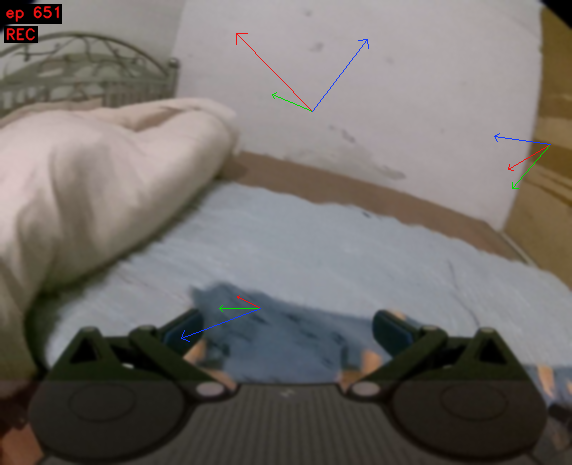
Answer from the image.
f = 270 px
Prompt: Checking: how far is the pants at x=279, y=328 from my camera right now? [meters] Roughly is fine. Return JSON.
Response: {"result_m": 0.27}

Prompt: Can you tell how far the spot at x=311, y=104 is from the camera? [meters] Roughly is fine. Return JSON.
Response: {"result_m": 1.31}

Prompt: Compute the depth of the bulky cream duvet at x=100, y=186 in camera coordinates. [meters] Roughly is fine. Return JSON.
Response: {"result_m": 0.27}

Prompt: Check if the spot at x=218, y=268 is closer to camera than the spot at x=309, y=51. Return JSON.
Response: {"result": true}

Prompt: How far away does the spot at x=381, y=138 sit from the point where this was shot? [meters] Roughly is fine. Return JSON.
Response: {"result_m": 1.30}

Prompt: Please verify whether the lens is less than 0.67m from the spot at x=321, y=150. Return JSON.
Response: {"result": false}

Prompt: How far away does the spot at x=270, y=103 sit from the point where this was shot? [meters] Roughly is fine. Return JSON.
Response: {"result_m": 1.37}

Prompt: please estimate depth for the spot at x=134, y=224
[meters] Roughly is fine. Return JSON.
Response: {"result_m": 0.33}

